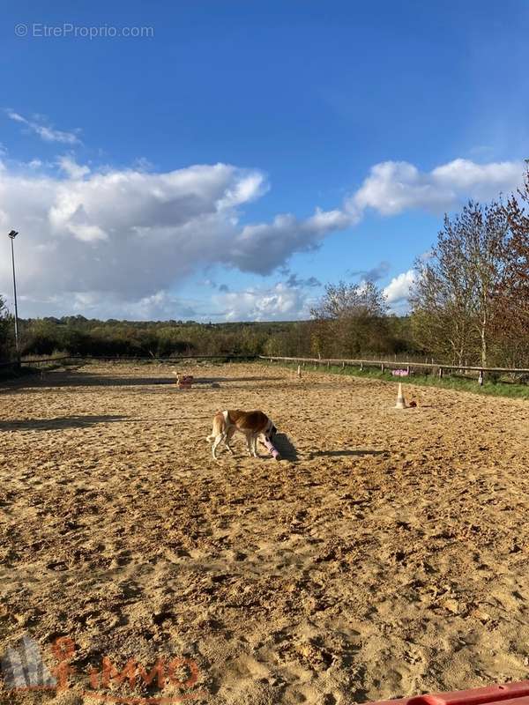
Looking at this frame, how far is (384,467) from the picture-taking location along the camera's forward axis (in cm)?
860

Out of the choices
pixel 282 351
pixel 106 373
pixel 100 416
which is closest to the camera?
pixel 100 416

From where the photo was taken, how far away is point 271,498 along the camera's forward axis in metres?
6.89

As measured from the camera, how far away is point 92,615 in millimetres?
3840

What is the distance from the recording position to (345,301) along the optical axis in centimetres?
4194

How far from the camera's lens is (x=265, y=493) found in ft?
23.3

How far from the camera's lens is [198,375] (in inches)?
1326

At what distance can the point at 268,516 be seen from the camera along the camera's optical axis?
614 centimetres

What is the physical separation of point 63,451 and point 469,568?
7842 mm

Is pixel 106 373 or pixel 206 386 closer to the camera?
pixel 206 386

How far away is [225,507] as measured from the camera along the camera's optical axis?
21.4 ft

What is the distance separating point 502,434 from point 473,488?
489 cm

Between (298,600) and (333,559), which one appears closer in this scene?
(298,600)

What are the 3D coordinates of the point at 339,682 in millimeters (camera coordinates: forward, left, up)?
(3078, -438, -1942)

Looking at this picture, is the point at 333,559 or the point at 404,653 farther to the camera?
the point at 333,559

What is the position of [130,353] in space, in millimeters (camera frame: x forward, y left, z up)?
(64500, 16460, -163)

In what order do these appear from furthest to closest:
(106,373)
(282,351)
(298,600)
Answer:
1. (282,351)
2. (106,373)
3. (298,600)

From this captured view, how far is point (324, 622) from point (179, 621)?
3.42 feet

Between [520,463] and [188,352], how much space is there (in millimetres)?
52568

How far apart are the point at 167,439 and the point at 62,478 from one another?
3.40 meters

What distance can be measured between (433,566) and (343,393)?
16.8 metres

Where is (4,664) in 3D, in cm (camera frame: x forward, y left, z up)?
(323, 160, -192)

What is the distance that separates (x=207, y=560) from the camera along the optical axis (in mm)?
4895
